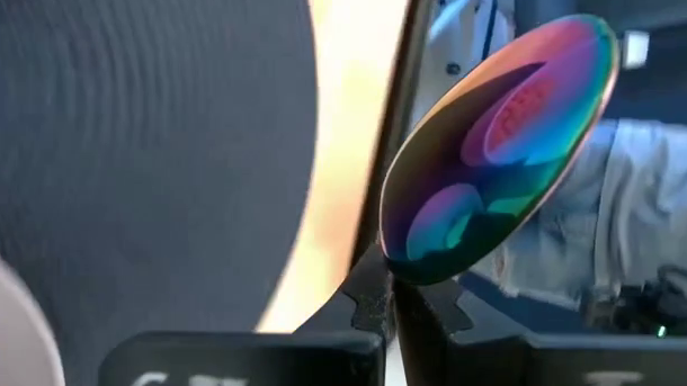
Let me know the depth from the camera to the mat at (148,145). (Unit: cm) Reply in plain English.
Roughly 14.5cm.

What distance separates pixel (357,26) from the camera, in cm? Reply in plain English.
It's 22.8cm away.

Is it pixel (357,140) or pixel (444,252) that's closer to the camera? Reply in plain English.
Looks like pixel (444,252).

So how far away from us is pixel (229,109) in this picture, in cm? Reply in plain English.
Maybe 16.9cm.

